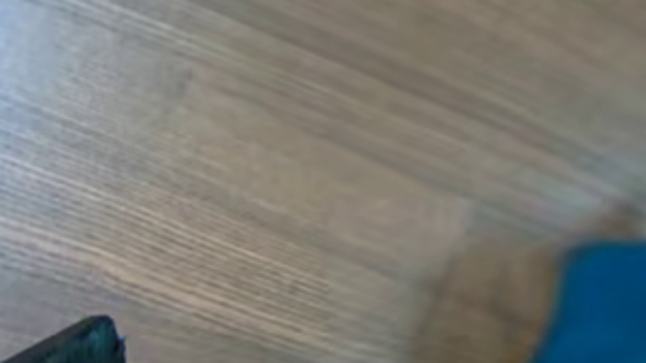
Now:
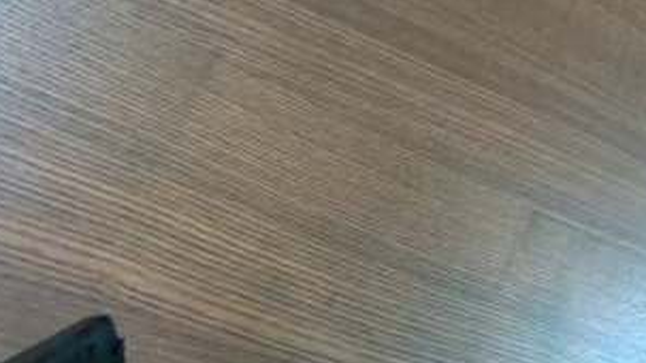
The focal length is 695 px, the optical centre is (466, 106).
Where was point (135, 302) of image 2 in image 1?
[118, 290]
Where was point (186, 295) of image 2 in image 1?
[164, 284]
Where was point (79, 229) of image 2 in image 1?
[70, 226]
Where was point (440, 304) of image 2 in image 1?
[392, 293]
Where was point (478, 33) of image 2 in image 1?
[419, 54]
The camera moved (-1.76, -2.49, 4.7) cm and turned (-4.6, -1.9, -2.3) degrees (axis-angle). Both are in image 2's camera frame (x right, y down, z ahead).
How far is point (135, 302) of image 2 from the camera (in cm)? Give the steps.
In image 1: (118, 290)
Lens distortion: small
With the camera's turn undone = (118, 290) rotated by (4.6, 1.9, 2.3) degrees = (146, 216)
Disparity in y = 216 - 302 = -86 px
Pixels from centre = 216 - 106 = 110 px
Depth = (focal length × move down - pixels from centre × move ahead) / disparity = (695 × (-2.49) - 110 × 4.7) / (-86) = (-1730.55 - 517) / (-86) = -2247.55 / (-86) = 26.1 cm
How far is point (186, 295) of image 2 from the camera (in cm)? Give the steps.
In image 1: (164, 284)
Lens distortion: small
With the camera's turn undone = (164, 284) rotated by (4.6, 1.9, 2.3) degrees = (190, 212)
Disparity in y = 212 - 295 = -83 px
Pixels from centre = 212 - 106 = 106 px
Depth = (focal length × move down - pixels from centre × move ahead) / disparity = (695 × (-2.49) - 106 × 4.7) / (-83) = (-1730.55 - 498.2) / (-83) = -2228.75 / (-83) = 26.9 cm
